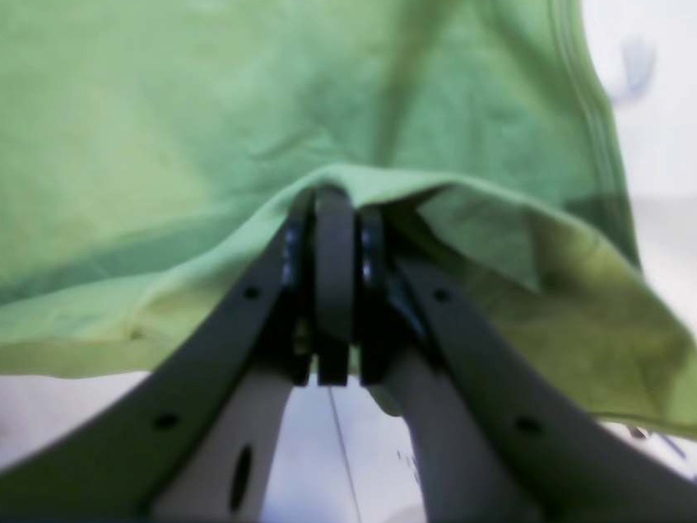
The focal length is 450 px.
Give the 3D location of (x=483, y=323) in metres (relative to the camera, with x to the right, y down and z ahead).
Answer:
(0.023, 0.011, 0.077)

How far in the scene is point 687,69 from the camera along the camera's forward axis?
0.141 m

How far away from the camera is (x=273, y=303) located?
81 mm

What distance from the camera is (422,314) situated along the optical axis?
0.079 metres

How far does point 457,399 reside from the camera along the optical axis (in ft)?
0.210

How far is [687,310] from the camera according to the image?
0.503 feet

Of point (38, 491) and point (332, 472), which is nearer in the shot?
point (38, 491)

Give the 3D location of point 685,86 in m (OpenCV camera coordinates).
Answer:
(0.106, -0.055, 0.142)

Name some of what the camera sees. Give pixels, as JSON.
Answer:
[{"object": "t-shirt", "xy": [65, 129]}]

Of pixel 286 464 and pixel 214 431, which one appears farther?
pixel 286 464

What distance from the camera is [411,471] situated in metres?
0.222

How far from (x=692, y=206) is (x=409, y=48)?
10.8cm

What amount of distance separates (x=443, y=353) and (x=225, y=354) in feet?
0.111

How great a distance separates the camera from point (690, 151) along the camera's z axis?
0.477 feet

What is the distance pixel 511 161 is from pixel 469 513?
119mm

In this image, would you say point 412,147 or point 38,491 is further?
point 412,147

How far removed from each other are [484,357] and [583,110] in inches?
4.48

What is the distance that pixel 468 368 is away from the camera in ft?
0.220
